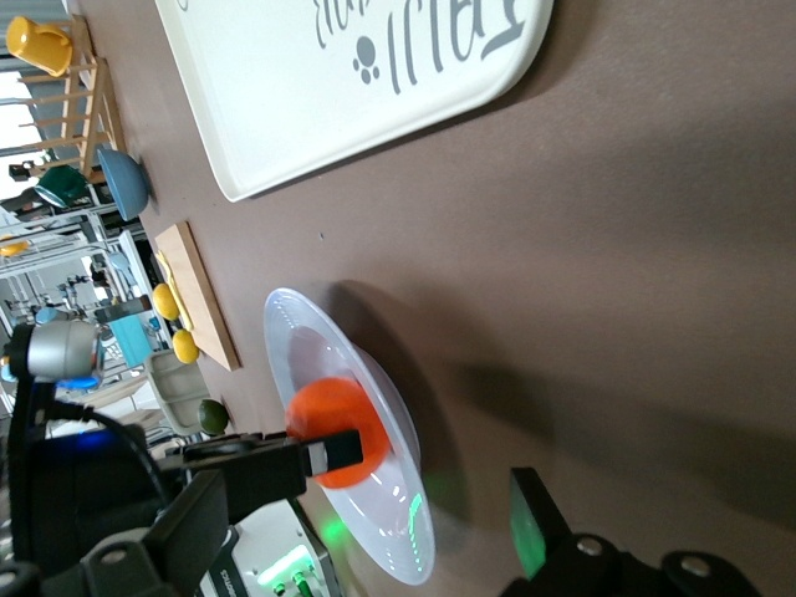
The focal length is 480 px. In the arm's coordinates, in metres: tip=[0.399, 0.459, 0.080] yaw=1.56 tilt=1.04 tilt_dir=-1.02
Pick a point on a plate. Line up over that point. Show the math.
Plate: at (386, 513)
Spot straight below the gripper: (531, 380)
Offset right in the picture ~ -0.081 m
Offset up in the picture ~ -0.179 m
Picture right, in the arm's axes = (cos(yaw), sin(yaw)) = (cos(1.56), sin(1.56)) = (0.011, 1.000)
Picture up, in the arm's axes = (-sin(yaw), cos(yaw)) = (-1.000, 0.011)
Move = offset right * picture right + offset up * picture up = -0.081 * (0.011, 1.000) + (-0.179) * (-1.000, 0.011) = (0.178, -0.083) m
Goal = tip + move = (0.399, 0.459) + (0.178, -0.083) = (0.577, 0.376) m
Length of the move = sqrt(0.178**2 + (-0.083)**2) = 0.196 m
Lined up before moving (within 0.02 m)? 0.196 >= 0.02, so no
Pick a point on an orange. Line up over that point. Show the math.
Orange: at (332, 404)
Spot straight below the gripper: (531, 380)
Offset right in the picture ~ -0.112 m
Offset up in the picture ~ -0.084 m
Picture right, in the arm's axes = (cos(yaw), sin(yaw)) = (cos(1.56), sin(1.56)) = (0.011, 1.000)
Picture up, in the arm's axes = (-sin(yaw), cos(yaw)) = (-1.000, 0.011)
Move = offset right * picture right + offset up * picture up = -0.112 * (0.011, 1.000) + (-0.084) * (-1.000, 0.011) = (0.083, -0.113) m
Goal = tip + move = (0.399, 0.459) + (0.083, -0.113) = (0.482, 0.346) m
Length of the move = sqrt(0.083**2 + (-0.113)**2) = 0.140 m
Lined up before moving (within 0.02 m)? 0.140 >= 0.02, so no
